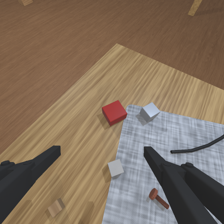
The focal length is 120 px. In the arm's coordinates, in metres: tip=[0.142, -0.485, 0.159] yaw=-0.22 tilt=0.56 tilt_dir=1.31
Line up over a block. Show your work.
Block: pixel (114, 112)
Spot straight below the gripper: (105, 160)
Gap right in the image ~ 0.017 m
Gap up in the image ~ 0.097 m
Image right, in the arm's axes = (cos(yaw), sin(yaw)) = (cos(-0.22), sin(-0.22)) = (0.976, -0.218)
Image up, in the arm's axes = (-sin(yaw), cos(yaw)) = (0.218, 0.976)
Move = gap right * image right + gap up * image up = 0.017 * (0.976, -0.218) + 0.097 * (0.218, 0.976) = (0.038, 0.091) m
New position = tip + move = (0.142, -0.485) + (0.038, 0.091) = (0.180, -0.394) m
Distance to move = sqrt(0.038**2 + 0.091**2) = 0.099 m
Lined up already (within 0.02 m)? 0.099 >= 0.02, so no
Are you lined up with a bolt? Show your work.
Bolt: pixel (155, 195)
Spot straight below the gripper: (105, 160)
Gap right in the image ~ 0.089 m
Gap up in the image ~ -0.056 m
Image right, in the arm's axes = (cos(yaw), sin(yaw)) = (cos(-0.22), sin(-0.22)) = (0.976, -0.218)
Image up, in the arm's axes = (-sin(yaw), cos(yaw)) = (0.218, 0.976)
Move = gap right * image right + gap up * image up = 0.089 * (0.976, -0.218) + (-0.056) * (0.218, 0.976) = (0.075, -0.074) m
New position = tip + move = (0.142, -0.485) + (0.075, -0.074) = (0.217, -0.559) m
Distance to move = sqrt(0.075**2 + (-0.074)**2) = 0.105 m
Lined up (within 0.02 m)? 0.105 >= 0.02, so no
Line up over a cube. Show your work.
Cube: pixel (115, 167)
Spot straight below the gripper: (105, 160)
Gap right in the image ~ 0.021 m
Gap up in the image ~ -0.014 m
Image right, in the arm's axes = (cos(yaw), sin(yaw)) = (cos(-0.22), sin(-0.22)) = (0.976, -0.218)
Image up, in the arm's axes = (-sin(yaw), cos(yaw)) = (0.218, 0.976)
Move = gap right * image right + gap up * image up = 0.021 * (0.976, -0.218) + (-0.014) * (0.218, 0.976) = (0.017, -0.018) m
New position = tip + move = (0.142, -0.485) + (0.017, -0.018) = (0.159, -0.503) m
Distance to move = sqrt(0.017**2 + (-0.018)**2) = 0.025 m
Lined up already (within 0.02 m)? 0.025 >= 0.02, so no
